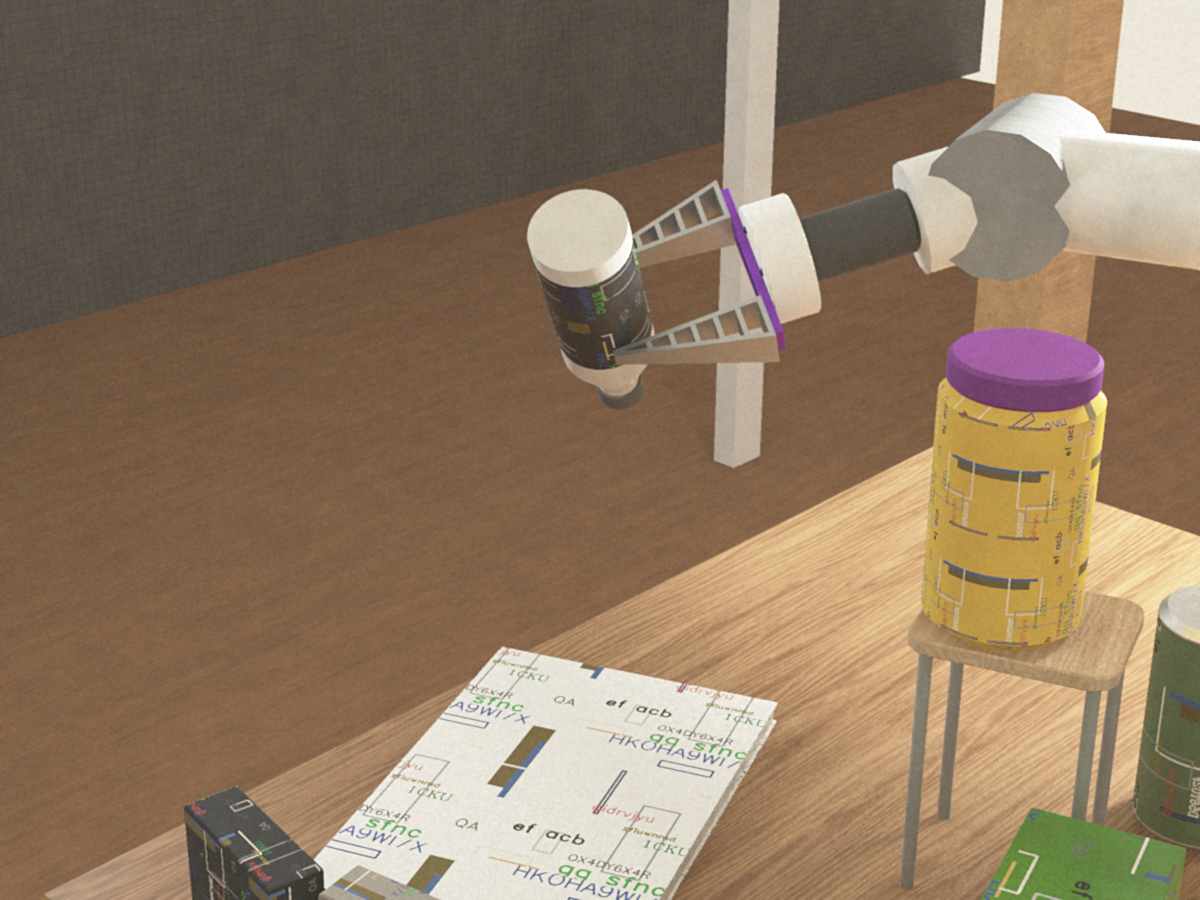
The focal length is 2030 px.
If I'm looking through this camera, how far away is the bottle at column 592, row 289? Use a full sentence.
Looking through the camera, the bottle at column 592, row 289 is about 118 cm away.

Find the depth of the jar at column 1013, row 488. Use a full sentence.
Seen from the camera, the jar at column 1013, row 488 lies at a depth of 88 cm.

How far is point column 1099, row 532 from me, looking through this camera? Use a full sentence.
Looking through the camera, point column 1099, row 532 is about 135 cm away.

